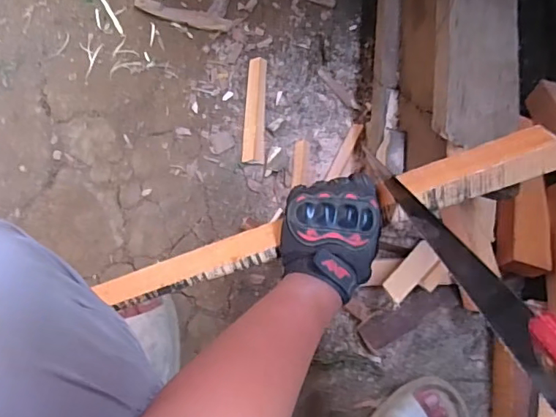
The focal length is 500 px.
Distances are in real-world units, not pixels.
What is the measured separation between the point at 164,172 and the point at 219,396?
20.65 inches

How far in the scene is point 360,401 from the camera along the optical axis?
0.755m

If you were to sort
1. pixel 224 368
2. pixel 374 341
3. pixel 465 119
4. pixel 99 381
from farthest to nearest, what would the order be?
pixel 374 341 → pixel 465 119 → pixel 224 368 → pixel 99 381

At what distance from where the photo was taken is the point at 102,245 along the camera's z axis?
76.9 centimetres

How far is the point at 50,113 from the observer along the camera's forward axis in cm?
80.8

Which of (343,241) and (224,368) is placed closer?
(224,368)

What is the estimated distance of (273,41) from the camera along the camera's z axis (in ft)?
2.782

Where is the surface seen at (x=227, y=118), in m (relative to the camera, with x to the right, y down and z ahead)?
(-0.083, -0.148, 0.819)

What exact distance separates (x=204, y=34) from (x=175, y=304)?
1.483 ft

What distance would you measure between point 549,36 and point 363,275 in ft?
1.981

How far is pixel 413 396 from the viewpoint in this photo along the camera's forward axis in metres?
0.715

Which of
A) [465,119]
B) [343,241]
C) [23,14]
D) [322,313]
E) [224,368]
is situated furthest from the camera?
[23,14]

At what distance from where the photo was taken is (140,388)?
1.107 ft

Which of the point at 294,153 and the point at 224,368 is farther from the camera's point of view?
the point at 294,153

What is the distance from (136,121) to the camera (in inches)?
31.91

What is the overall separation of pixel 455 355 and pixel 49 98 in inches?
29.94

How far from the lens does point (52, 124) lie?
80.3cm

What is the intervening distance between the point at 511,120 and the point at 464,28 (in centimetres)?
12.7

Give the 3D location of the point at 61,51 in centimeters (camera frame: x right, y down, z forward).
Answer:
(-37.4, -27.2, 83.3)

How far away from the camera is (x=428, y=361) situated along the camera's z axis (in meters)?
0.772

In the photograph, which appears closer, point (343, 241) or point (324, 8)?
point (343, 241)

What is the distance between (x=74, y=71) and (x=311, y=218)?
55.1 cm

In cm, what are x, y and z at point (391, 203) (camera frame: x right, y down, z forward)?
(12.0, -0.6, 54.8)
